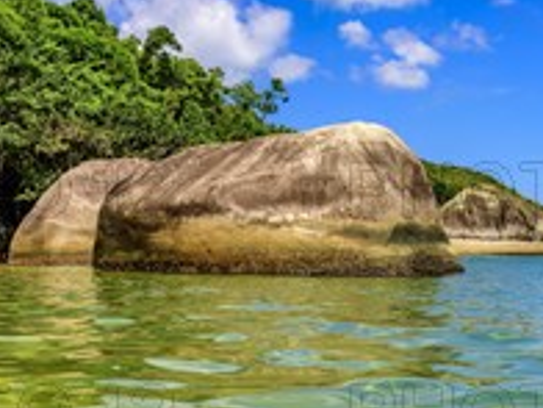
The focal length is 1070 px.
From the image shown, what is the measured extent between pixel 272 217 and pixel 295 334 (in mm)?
8233

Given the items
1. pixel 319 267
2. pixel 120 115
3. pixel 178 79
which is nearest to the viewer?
pixel 319 267

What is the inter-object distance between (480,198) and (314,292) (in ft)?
132

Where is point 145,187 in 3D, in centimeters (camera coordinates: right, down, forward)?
(-201, -27, 1709)

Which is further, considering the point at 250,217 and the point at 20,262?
the point at 20,262

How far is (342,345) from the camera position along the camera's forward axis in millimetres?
6639

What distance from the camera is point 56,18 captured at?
3351 centimetres

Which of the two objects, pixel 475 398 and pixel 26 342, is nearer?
pixel 475 398

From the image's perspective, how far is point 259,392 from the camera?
4.65 m

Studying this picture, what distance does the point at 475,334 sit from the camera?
7.65 m

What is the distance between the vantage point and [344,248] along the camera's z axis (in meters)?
15.3

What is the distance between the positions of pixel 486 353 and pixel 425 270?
10.0 metres

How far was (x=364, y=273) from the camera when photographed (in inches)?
606

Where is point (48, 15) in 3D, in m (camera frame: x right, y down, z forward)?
(-7.00, -5.99, 33.22)

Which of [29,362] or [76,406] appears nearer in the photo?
[76,406]

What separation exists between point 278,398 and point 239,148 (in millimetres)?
12624

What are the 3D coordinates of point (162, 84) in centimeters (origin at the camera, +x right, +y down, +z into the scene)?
(-369, -404, 3617)

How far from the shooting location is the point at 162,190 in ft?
54.6

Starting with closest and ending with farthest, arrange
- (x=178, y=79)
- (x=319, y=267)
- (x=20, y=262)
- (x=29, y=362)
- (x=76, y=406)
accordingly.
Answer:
(x=76, y=406)
(x=29, y=362)
(x=319, y=267)
(x=20, y=262)
(x=178, y=79)

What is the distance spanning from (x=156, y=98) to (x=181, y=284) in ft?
67.5

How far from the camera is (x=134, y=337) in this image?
6.85 metres

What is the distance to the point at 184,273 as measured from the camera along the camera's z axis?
1588 centimetres

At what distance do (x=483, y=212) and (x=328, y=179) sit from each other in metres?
36.2
